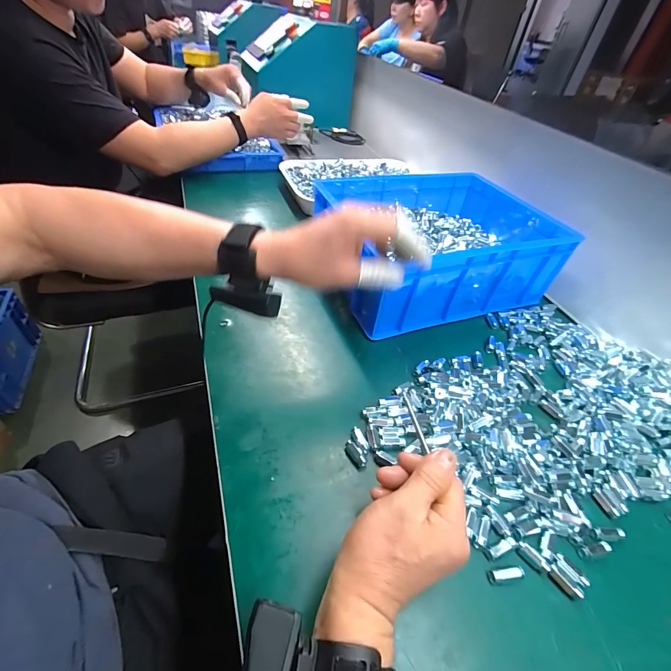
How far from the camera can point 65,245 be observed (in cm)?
30.6

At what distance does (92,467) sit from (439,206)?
70.8 centimetres

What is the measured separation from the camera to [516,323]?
1.732 ft

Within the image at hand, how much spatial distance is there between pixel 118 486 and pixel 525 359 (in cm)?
55.5

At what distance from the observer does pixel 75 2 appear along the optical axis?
64.3 centimetres

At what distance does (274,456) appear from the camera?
34.7cm

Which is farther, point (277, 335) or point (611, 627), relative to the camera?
point (277, 335)

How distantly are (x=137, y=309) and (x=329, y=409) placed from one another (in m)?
0.877

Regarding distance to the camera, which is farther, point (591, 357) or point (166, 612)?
point (591, 357)

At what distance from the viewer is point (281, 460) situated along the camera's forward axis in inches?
13.57

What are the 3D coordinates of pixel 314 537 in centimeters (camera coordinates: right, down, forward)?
(-1.8, 17.7, 30.0)

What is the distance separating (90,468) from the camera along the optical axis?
0.435 m

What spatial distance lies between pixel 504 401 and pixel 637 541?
0.546ft

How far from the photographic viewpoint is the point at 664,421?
16.36 inches

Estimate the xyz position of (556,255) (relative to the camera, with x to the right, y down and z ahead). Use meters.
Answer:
(0.328, -0.119, 0.508)

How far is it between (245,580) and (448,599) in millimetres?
166

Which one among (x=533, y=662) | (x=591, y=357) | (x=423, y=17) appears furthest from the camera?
(x=423, y=17)

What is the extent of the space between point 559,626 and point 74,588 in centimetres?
43.4

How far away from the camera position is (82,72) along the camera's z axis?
2.056ft

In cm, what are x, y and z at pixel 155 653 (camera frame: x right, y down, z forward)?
(-19.2, 33.9, 36.5)

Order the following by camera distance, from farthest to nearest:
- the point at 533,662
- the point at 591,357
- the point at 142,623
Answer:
the point at 591,357, the point at 142,623, the point at 533,662

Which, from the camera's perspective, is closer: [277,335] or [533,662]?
[533,662]

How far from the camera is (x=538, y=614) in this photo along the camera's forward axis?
277 millimetres
